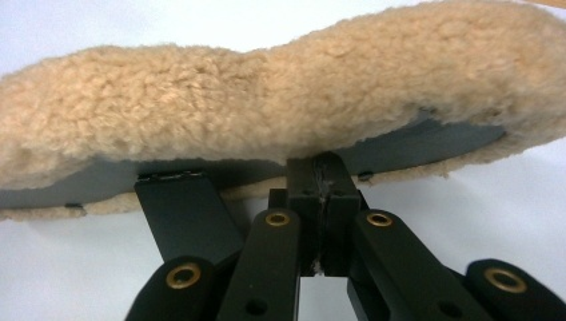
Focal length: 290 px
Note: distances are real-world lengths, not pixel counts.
direct distance the point at <271, 216>–the point at <302, 296>: 10 cm
direct distance the point at <190, 27>–the point at <75, 202>: 19 cm
direct distance the point at <486, 166>–the point at <447, 189>: 3 cm
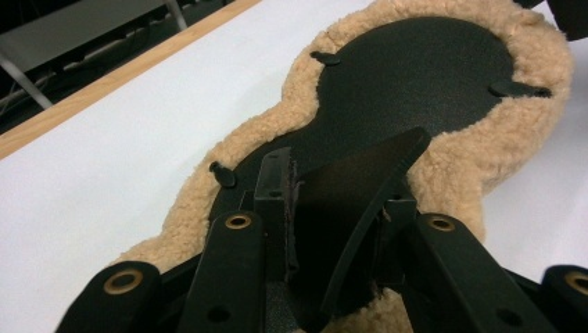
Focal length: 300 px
direct distance the point at <208, 49>–the point at <293, 296>: 32 cm
direct distance the point at <445, 90>–the point at <548, 39>: 5 cm
direct distance the point at <515, 71>–the point at <150, 136>: 25 cm
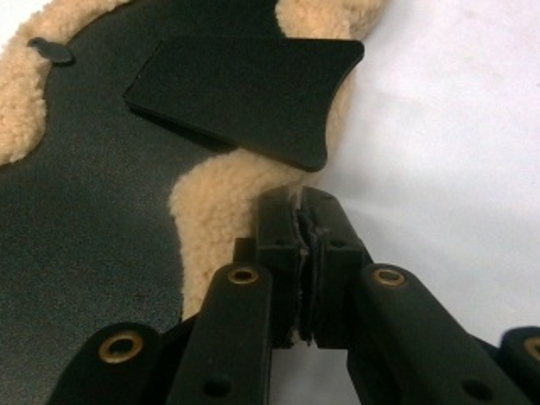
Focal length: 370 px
direct distance the point at <496, 113>–the point at <427, 36>: 5 cm
direct distance the point at <139, 372>–the point at <525, 252>: 13 cm
direct distance the point at <400, 280>–the point at <370, 306>: 1 cm
